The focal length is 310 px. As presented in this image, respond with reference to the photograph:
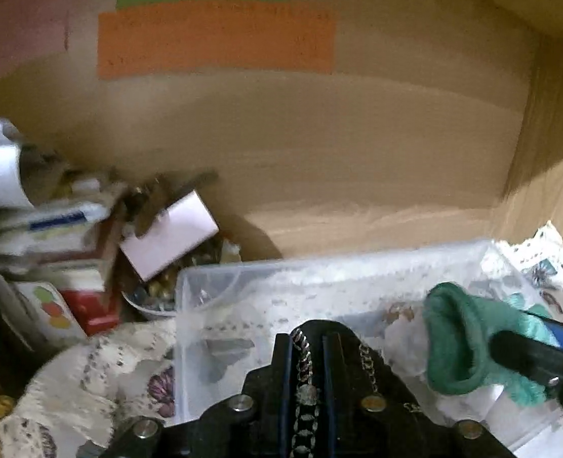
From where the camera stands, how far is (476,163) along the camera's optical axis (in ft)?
1.19

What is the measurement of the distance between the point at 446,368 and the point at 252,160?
238 mm

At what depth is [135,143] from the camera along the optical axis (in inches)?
9.75

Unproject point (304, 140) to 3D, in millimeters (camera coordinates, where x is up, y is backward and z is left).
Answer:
(86, -292, -21)

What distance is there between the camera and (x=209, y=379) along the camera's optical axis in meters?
0.20

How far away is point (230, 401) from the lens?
0.08m

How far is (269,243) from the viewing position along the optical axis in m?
0.34

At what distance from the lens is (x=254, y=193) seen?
1.005 feet

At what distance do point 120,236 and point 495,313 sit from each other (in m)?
0.24

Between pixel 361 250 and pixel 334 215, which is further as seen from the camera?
pixel 361 250

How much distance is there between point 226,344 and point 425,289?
199 millimetres

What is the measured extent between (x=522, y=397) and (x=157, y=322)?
0.23 metres

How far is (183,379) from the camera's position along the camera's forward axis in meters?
0.13

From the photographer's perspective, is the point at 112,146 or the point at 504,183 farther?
the point at 504,183

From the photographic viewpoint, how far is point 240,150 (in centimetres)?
28.1

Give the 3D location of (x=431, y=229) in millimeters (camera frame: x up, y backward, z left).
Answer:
(3, -402, -210)

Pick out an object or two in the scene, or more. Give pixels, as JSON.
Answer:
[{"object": "clear plastic bin", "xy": [258, 281]}]

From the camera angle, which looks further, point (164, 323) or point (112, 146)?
point (112, 146)
